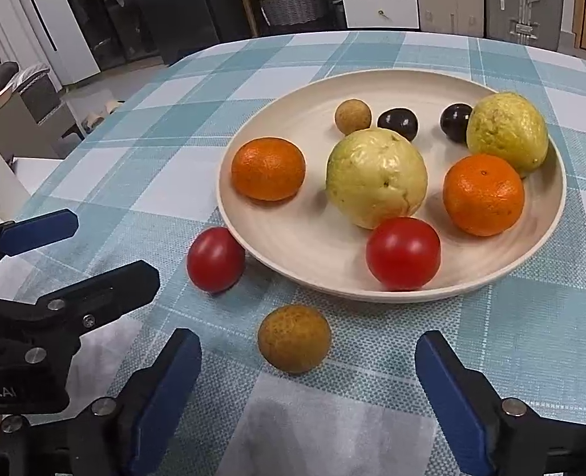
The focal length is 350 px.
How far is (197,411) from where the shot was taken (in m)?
0.146

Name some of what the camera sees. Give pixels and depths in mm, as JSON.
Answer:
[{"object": "loose red tomato", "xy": [214, 259], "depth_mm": 168}, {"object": "large yellow-green fruit", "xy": [377, 178], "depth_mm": 150}, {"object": "yellow bumpy fruit", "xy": [508, 130], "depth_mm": 155}, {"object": "brown round fruit", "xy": [293, 338], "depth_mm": 132}, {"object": "plate", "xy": [551, 225], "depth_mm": 130}, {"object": "small tan fruit", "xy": [352, 117], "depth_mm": 231}]

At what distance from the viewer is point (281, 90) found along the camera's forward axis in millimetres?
330

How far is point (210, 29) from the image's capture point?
5.832 ft

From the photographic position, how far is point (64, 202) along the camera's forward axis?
298 millimetres

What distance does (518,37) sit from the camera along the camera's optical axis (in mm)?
1209

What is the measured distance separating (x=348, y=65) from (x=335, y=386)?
1.069 feet

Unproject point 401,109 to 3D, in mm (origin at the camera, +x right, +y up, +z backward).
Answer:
(73, 88, -219)

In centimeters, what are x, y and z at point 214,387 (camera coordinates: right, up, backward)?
(-3.8, -7.1, -15.3)

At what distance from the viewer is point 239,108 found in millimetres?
323

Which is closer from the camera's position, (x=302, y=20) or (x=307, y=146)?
(x=307, y=146)

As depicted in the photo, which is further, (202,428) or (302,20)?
(302,20)

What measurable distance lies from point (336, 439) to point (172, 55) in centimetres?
247.2

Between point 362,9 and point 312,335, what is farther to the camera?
point 362,9

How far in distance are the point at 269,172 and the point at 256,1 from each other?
212.4 cm

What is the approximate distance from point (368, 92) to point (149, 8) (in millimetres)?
2275

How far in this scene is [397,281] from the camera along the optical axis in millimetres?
145

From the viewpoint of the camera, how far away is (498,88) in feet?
0.877
